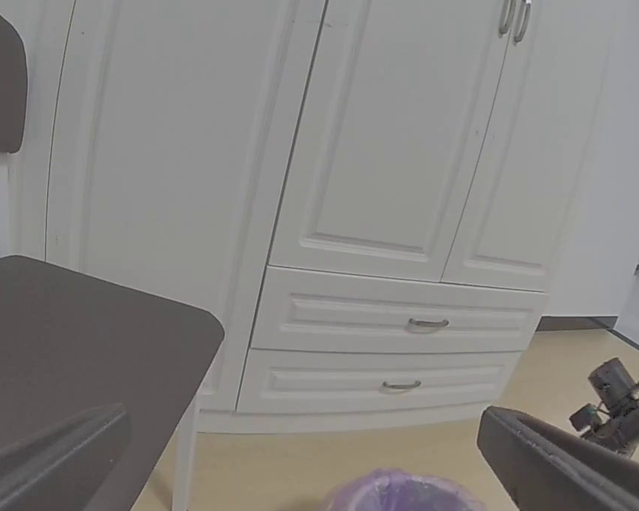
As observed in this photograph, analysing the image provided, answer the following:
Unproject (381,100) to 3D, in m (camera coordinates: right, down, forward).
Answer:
(0.114, -0.278, 0.663)

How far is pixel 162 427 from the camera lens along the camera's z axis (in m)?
0.31

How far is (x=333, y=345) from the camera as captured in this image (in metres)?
0.83

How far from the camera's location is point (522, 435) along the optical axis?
0.08 meters

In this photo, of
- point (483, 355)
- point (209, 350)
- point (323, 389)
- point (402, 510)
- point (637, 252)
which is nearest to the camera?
point (209, 350)

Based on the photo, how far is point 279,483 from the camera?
76.5 centimetres

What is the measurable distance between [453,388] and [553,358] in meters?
0.97

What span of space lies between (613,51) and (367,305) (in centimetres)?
91.3

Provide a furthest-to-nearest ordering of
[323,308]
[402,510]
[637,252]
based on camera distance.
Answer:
[637,252]
[323,308]
[402,510]

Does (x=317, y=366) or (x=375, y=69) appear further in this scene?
(x=317, y=366)

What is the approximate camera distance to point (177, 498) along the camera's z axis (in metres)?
0.60

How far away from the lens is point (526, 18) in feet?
2.21

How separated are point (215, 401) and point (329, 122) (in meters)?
0.62

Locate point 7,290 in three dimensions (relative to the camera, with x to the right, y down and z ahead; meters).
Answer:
(-0.394, 0.051, 0.405)

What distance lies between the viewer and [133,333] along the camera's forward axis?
420 mm

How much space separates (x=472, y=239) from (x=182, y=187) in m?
0.62

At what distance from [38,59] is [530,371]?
72.86 inches

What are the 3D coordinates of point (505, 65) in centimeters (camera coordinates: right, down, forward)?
(39.5, -39.0, 70.8)

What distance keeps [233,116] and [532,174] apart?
68.6cm

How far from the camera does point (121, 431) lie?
9.0 cm

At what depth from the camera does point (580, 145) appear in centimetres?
85.0

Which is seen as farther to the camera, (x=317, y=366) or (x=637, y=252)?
(x=637, y=252)

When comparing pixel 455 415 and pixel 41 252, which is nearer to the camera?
pixel 41 252
